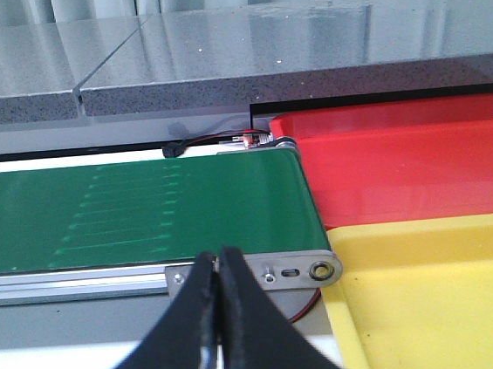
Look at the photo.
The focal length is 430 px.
To put the yellow tray at pixel (412, 303) at the image centre by sliding the object itself, should it move left or right?
left
If this photo were cropped to just its left half, would most of the yellow tray at pixel (412, 303) survive the crop?
no
